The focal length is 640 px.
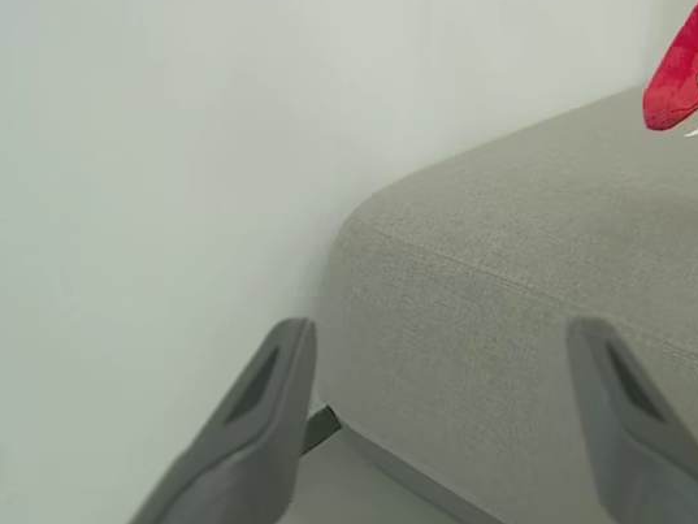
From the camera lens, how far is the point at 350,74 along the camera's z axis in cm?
63.3

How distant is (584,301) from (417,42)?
0.366m

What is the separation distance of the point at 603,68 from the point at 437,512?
2.381 feet

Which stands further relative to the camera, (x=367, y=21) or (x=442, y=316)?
(x=367, y=21)

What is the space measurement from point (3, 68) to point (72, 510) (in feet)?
1.231

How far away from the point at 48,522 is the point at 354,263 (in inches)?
13.33

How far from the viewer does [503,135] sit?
0.777 meters

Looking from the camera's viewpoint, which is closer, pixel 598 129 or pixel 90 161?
pixel 90 161

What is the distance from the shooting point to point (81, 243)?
0.516 m

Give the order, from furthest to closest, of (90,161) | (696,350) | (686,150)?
(686,150) > (90,161) > (696,350)

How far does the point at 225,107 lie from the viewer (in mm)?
556

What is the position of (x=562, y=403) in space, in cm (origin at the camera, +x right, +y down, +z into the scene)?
(15.6, 10.4, 45.2)

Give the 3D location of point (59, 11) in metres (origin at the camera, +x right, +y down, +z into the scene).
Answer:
(-0.189, -0.166, 0.448)

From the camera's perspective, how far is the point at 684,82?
32.4 centimetres

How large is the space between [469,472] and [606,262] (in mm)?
222

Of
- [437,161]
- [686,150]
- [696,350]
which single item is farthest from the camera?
[437,161]

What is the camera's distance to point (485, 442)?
520 millimetres

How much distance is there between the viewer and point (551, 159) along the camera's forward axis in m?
0.618

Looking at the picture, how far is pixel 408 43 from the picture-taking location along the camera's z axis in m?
0.673

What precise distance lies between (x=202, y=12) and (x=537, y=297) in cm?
33.9

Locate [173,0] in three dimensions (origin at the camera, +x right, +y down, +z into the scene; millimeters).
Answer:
(-128, -195, 494)

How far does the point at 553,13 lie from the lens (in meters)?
0.829

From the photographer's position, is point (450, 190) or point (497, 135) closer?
point (450, 190)
